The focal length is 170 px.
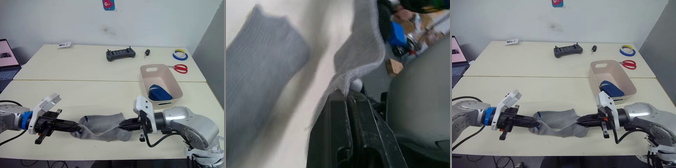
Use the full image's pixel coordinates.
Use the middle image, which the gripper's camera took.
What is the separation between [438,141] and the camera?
9.64 inches

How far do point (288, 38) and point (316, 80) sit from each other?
75mm

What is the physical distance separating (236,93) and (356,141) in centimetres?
15.3

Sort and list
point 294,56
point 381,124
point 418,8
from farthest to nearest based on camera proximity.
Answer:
point 418,8 > point 294,56 > point 381,124

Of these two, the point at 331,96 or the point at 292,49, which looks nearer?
the point at 331,96

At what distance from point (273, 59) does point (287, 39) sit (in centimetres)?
4.6

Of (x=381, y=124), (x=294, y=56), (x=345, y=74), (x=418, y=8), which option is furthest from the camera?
(x=418, y=8)

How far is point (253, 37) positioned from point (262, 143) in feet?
0.41

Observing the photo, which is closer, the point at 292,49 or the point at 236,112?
the point at 236,112

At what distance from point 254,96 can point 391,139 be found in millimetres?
161

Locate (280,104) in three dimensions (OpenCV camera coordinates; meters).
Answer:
(-0.069, 0.025, 0.199)

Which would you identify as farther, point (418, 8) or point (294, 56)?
point (418, 8)

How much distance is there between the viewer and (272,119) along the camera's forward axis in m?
0.19

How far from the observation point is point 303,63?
24.5 centimetres

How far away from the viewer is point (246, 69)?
18.1 cm

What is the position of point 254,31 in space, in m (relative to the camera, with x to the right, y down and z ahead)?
(-0.108, -0.067, 0.206)

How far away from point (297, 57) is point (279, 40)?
0.04m

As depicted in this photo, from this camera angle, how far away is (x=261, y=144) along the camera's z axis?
0.17 meters

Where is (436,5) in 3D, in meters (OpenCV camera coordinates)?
(0.189, -0.151, 0.321)

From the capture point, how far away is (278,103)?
0.20 meters

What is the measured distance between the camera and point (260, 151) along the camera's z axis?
0.17m

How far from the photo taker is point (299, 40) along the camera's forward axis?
0.26m

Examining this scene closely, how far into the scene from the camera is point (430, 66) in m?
0.25
